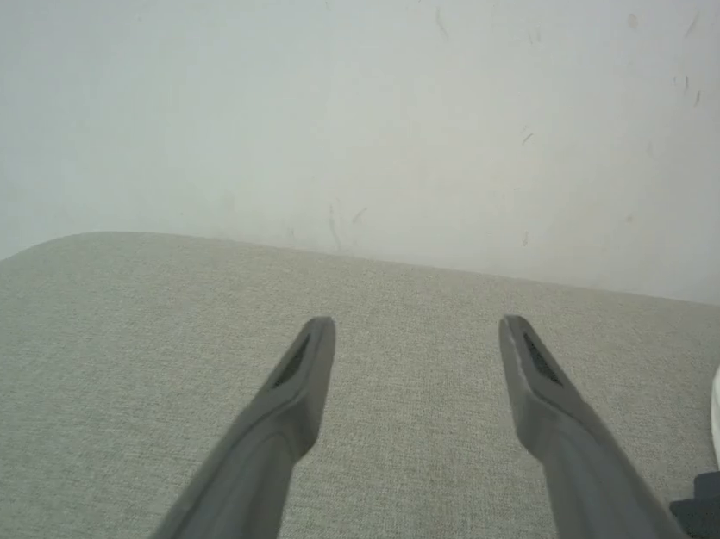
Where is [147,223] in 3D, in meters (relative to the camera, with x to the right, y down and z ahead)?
(-0.292, -0.063, 0.644)

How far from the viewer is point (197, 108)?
0.546 meters

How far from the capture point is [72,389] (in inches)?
10.62

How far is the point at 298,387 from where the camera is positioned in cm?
8.3

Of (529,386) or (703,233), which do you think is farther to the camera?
(703,233)

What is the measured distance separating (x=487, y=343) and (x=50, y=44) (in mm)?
598

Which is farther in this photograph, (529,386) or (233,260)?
(233,260)

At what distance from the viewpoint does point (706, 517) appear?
0.574 feet

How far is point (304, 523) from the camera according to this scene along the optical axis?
195mm

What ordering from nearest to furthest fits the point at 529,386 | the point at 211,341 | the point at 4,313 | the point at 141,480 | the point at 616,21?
the point at 529,386 → the point at 141,480 → the point at 211,341 → the point at 4,313 → the point at 616,21

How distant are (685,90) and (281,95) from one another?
1.501 feet

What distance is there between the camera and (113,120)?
57.4cm

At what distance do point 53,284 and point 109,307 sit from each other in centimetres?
7.5

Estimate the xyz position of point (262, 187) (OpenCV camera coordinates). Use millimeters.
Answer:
(-124, -106, 582)

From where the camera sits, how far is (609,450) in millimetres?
63

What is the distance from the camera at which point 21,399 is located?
26.5 centimetres

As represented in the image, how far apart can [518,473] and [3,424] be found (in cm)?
27.1

